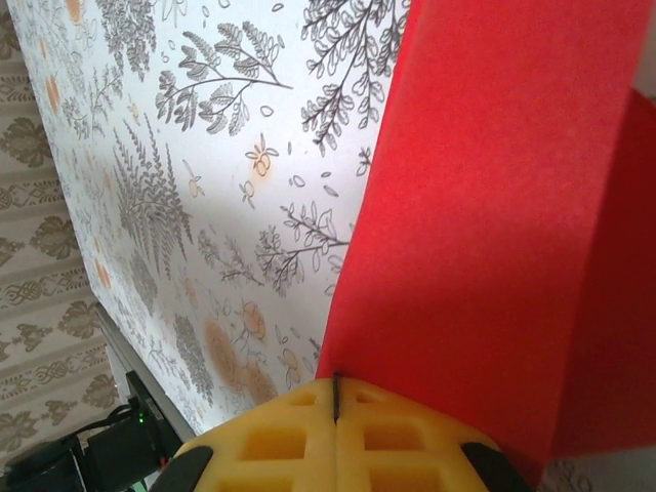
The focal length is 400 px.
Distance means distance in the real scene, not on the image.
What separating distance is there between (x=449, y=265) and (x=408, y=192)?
1.3 centimetres

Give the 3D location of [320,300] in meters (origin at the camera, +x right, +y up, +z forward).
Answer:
(-0.003, -0.017, 0.123)

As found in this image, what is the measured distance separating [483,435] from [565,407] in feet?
0.045

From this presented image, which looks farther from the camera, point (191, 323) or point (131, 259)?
point (131, 259)

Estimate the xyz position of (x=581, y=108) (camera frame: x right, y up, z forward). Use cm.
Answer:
(3.0, 1.7, 4.8)

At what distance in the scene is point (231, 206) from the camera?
0.506 ft

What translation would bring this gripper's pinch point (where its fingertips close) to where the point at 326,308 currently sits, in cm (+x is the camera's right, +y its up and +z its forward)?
(-0.3, 1.7, 2.8)

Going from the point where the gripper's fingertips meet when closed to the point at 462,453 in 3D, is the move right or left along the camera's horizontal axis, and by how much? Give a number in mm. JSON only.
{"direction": "right", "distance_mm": 19}

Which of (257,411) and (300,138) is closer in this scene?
(257,411)

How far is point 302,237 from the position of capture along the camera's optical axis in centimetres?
12.2

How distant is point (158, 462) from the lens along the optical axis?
0.406m

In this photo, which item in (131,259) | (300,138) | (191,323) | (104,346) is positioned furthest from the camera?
(104,346)

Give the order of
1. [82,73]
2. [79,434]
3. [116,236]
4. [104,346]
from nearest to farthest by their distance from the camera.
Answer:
1. [82,73]
2. [116,236]
3. [79,434]
4. [104,346]

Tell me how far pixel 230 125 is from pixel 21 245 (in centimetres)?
61.3

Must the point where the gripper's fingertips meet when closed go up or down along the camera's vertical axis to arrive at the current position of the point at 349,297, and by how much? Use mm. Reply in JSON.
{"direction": "up", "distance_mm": 25}

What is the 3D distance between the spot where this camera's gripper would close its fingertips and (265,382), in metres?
0.090

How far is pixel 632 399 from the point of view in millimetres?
57

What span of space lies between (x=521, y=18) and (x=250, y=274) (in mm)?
126

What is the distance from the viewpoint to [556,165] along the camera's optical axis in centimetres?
5.0

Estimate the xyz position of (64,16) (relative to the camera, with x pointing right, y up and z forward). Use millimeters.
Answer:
(-191, 164, 284)

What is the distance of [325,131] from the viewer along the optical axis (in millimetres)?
101

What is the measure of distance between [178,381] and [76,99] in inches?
9.69

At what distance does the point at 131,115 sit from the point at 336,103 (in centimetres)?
17.5

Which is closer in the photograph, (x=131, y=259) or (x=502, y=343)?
(x=502, y=343)

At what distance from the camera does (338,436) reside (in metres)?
0.065

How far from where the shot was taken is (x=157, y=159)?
208 millimetres

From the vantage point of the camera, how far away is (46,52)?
0.378 meters
